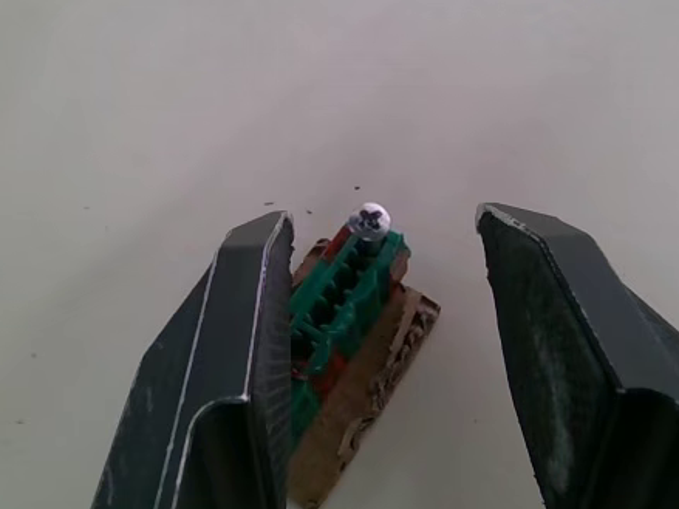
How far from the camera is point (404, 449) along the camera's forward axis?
0.105 m

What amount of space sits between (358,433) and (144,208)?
67 millimetres

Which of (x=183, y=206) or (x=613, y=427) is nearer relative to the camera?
(x=613, y=427)

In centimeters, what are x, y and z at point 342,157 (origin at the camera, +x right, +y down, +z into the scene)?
(0.1, -2.2, 13.3)

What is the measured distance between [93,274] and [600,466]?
0.100 metres

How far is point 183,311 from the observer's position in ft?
0.230

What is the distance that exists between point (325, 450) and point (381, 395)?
13 millimetres

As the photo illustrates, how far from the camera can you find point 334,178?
13.0cm

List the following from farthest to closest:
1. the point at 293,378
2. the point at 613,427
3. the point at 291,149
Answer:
1. the point at 291,149
2. the point at 293,378
3. the point at 613,427

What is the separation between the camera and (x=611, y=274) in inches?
2.76

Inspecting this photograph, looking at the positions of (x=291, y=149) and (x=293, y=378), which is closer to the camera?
(x=293, y=378)

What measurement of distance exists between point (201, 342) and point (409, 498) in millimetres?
53

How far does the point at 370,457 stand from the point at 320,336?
0.96 inches

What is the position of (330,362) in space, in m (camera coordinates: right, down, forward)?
(-0.002, 0.017, 0.099)

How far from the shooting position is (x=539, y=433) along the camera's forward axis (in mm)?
76

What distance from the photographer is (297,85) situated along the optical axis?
144 mm

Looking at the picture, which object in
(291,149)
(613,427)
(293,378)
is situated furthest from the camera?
(291,149)

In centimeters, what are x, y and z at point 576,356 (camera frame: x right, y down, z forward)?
(2.5, 1.1, 6.5)

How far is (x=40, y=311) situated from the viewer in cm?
12.2

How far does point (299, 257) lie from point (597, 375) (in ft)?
0.233

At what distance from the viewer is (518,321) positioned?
0.083 metres

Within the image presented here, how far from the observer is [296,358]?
98mm

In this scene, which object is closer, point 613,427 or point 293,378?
point 613,427
